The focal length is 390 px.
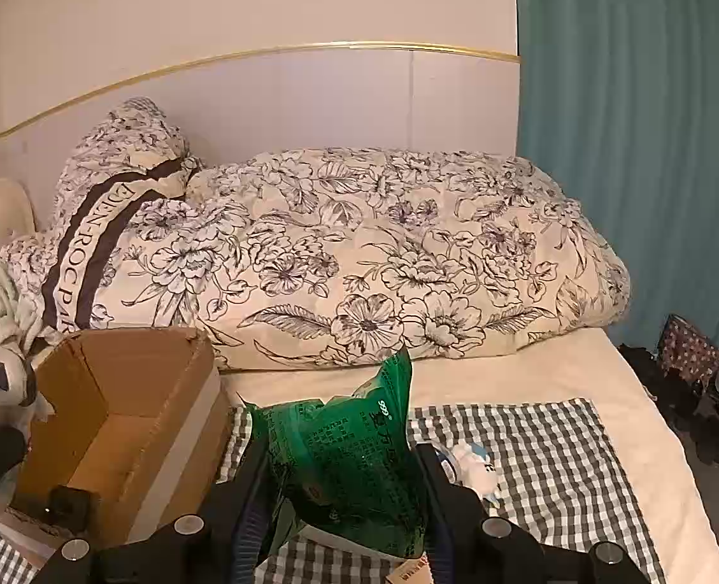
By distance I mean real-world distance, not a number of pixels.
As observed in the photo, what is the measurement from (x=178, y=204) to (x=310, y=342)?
37.8 cm

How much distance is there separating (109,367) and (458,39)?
1204 mm

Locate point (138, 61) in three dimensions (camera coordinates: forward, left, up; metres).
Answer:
(1.054, 0.749, 0.851)

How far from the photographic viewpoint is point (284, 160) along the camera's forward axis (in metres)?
0.79

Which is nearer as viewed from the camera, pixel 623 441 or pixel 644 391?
pixel 623 441

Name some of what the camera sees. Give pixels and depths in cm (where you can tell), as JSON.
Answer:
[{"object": "box", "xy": [121, 420], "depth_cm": 47.2}, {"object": "teal curtain", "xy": [694, 146]}, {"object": "checked cloth", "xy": [554, 451], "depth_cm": 40.7}, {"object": "crumpled green packet", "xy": [350, 464], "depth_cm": 10.3}]

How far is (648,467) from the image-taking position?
369 millimetres

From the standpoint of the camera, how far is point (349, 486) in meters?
0.10

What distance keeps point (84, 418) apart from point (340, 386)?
37.7cm

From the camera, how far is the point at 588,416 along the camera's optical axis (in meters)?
0.45

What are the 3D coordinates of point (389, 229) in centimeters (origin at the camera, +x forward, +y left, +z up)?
(69.1, -5.3, 11.1)

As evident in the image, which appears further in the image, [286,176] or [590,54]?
[590,54]

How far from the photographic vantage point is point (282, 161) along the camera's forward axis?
790 millimetres

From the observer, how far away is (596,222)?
1.24m

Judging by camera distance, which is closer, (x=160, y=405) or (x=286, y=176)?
(x=160, y=405)

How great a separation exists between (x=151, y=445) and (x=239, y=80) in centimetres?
117.2

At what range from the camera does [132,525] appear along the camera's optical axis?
0.705 ft

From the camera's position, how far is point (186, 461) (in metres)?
0.32
